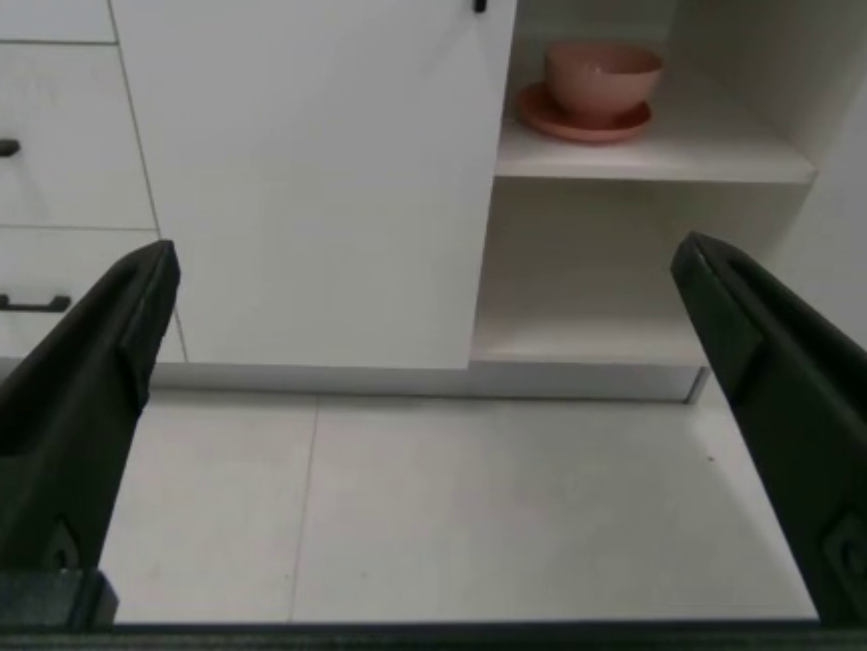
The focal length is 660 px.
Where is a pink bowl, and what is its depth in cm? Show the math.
Location: (589, 93)
Edges: (547, 82), (657, 82)
Apparent size = 657 - 547 = 110 px
Actual size ≈ 12.9 cm
Distance from the camera = focal length · actual size / apparent size = 660 · 12.9 / 110 = 77.4 cm
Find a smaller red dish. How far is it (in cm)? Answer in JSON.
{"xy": [543, 113], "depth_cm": 83.0}
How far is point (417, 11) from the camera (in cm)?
63.9
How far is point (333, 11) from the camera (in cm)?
63.7
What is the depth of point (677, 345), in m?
0.943
